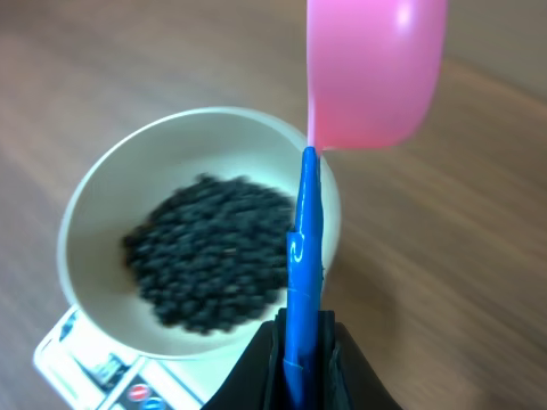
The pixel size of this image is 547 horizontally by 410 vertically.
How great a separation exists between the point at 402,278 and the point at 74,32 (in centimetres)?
50.3

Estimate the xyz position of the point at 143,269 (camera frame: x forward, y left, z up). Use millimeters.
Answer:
(273, 92, -46)

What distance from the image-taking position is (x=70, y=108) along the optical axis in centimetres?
43.3

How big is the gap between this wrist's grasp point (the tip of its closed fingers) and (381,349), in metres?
0.21

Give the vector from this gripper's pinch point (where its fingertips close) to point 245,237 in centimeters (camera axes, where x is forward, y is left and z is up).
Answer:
(16.8, 2.7, 1.2)

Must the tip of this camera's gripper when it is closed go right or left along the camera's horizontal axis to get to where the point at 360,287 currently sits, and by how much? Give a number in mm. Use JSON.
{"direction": "right", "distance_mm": 64}

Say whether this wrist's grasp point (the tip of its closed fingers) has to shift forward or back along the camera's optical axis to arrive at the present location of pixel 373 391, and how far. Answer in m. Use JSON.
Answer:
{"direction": "back", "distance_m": 0.035}

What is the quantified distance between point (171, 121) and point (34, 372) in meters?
0.23

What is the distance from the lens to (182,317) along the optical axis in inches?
10.23

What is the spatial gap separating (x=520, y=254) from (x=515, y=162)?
0.09 m

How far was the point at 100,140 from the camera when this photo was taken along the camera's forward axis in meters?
0.41

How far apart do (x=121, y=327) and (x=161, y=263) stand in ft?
0.18

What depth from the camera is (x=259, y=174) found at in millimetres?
294

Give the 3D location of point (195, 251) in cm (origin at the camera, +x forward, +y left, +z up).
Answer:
(26.5, 5.4, -3.2)

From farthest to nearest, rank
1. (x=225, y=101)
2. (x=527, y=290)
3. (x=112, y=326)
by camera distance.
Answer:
(x=225, y=101), (x=527, y=290), (x=112, y=326)

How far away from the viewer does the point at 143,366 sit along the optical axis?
274 millimetres

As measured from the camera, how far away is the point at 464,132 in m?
0.35

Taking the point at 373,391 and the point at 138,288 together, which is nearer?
the point at 373,391

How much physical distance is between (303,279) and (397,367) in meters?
0.23

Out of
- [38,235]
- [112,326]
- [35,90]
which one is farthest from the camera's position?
[35,90]

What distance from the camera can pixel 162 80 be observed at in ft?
1.43

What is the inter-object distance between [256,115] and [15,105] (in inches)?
13.52

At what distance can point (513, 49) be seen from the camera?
1.161 feet

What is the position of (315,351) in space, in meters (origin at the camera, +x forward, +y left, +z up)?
(0.077, -0.009, -0.031)

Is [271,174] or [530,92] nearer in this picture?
[271,174]

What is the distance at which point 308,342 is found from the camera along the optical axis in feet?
0.25

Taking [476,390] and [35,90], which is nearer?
[476,390]
